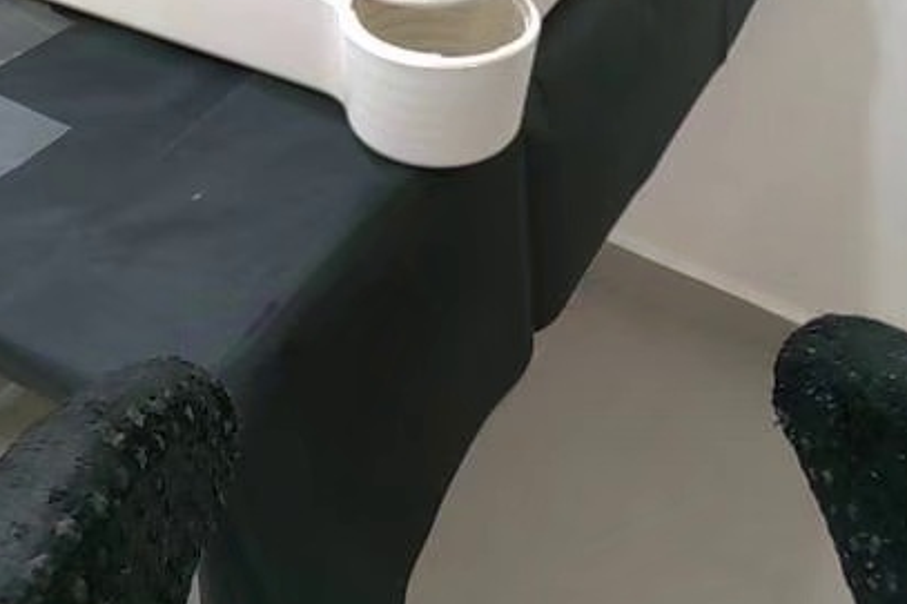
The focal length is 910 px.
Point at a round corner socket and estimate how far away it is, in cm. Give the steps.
Position in the image: (437, 74)
Endpoints: (347, 85), (532, 71)
Span in pixels = √((532 − 347)² + (85 − 71)²) = 186 px
Real span ≈ 5.3 cm
Depth = focal length × real span ÷ span in pixels = 910 × 5.3 ÷ 186 = 25.9 cm
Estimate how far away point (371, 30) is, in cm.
26.4
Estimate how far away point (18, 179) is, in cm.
25.9
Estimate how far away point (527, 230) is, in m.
0.318
